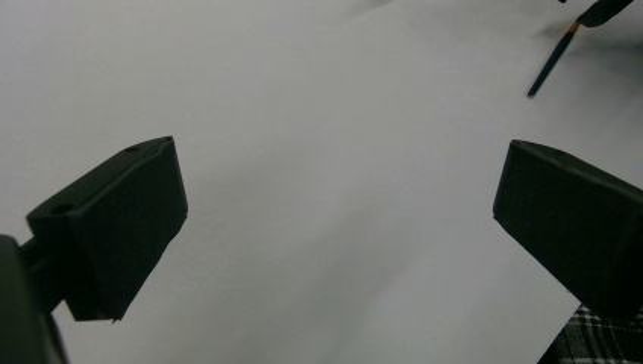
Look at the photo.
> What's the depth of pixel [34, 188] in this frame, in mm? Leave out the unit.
190
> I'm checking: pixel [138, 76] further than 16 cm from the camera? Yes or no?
Yes
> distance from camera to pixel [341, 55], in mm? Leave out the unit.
280
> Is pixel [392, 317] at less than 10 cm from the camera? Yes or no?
No
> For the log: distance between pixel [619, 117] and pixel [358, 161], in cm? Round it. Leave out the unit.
22
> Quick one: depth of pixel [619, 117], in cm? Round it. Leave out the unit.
26
